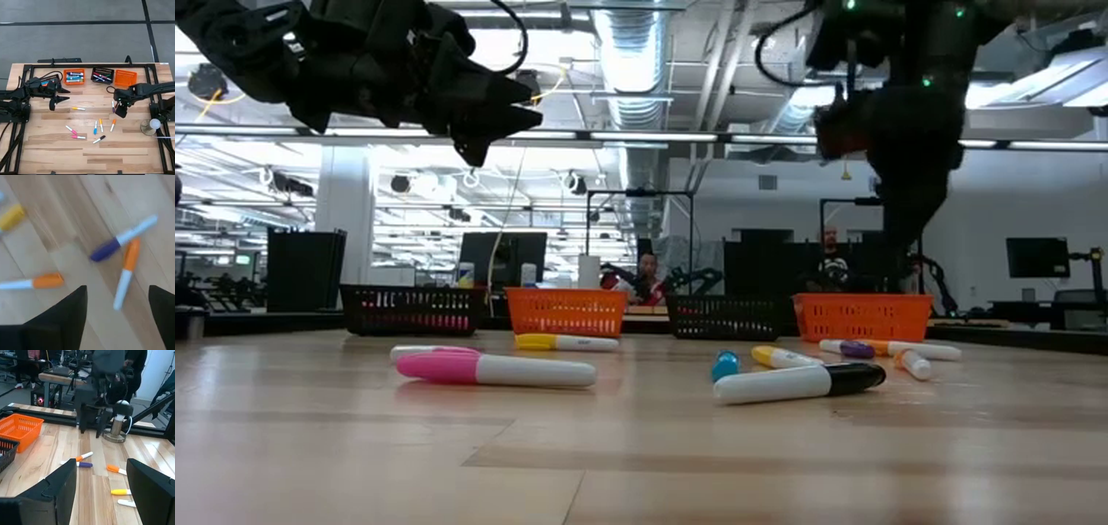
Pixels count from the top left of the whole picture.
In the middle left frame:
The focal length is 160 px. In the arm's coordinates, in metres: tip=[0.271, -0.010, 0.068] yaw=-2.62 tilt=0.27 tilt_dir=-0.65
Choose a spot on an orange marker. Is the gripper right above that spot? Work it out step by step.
Orange marker: pixel (126, 272)
Spot straight below the gripper: (119, 271)
Gap right in the image ≈ 0.009 m
Gap up in the image ≈ 0.001 m
Image right, in the arm's axes = (cos(yaw), sin(yaw)) = (cos(-2.62), sin(-2.62)) = (-0.867, -0.498)
Image up, in the arm's axes = (-sin(yaw), cos(yaw)) = (0.498, -0.867)
Move = gap right × image right + gap up × image up = 0.009 × (-0.867, -0.498) + 0.001 × (0.498, -0.867) = (-0.007, -0.005) m
New position = tip + move = (0.271, -0.010) + (-0.007, -0.005) = (0.264, -0.015) m
Length of the move = √((-0.007)² + (-0.005)²) = 0.009 m
Lined up (within 0.02 m)? 0.009 < 0.02, so yes
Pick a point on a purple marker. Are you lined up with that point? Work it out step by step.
Purple marker: pixel (112, 245)
Spot straight below the gripper: (119, 271)
Gap right in the image ≈ -0.008 m
Gap up in the image ≈ 0.031 m
Image right, in the arm's axes = (cos(yaw), sin(yaw)) = (cos(-2.62), sin(-2.62)) = (-0.867, -0.498)
Image up, in the arm's axes = (-sin(yaw), cos(yaw)) = (0.498, -0.867)
Move = gap right × image right + gap up × image up = -0.008 × (-0.867, -0.498) + 0.031 × (0.498, -0.867) = (0.022, -0.023) m
New position = tip + move = (0.271, -0.010) + (0.022, -0.023) = (0.293, -0.033) m
Length of the move = √(0.022² + (-0.023)²) = 0.032 m
Lined up (within 0.02 m)? 0.032 ≥ 0.02, so no
